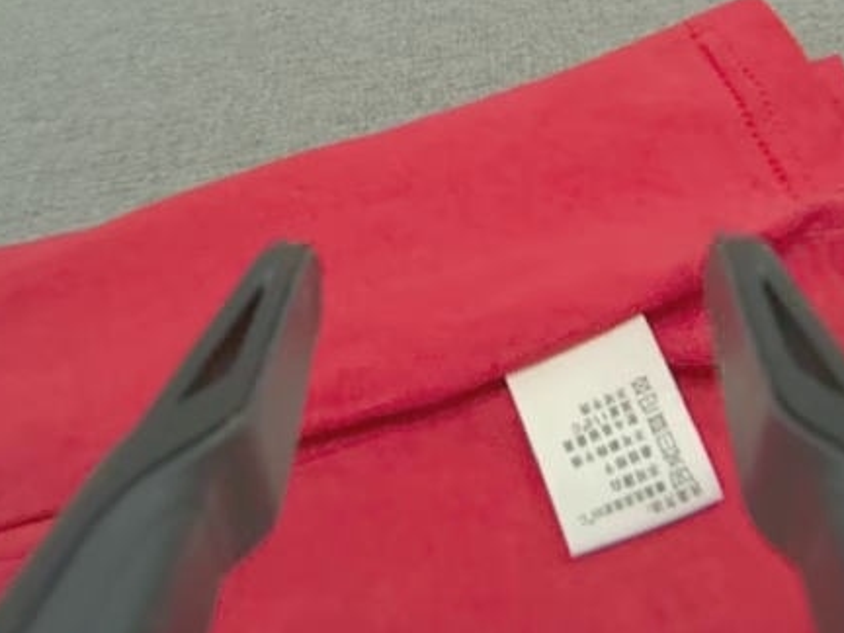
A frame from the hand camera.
Q: Before the grasp: does the small white label fit within a 47 millimeters grip aperture? Answer yes or no.
A: yes
Q: Looking at this photo, what's the depth of the small white label? Reply in plain English.
A: Seen from the camera, the small white label lies at a depth of 158 millimeters.
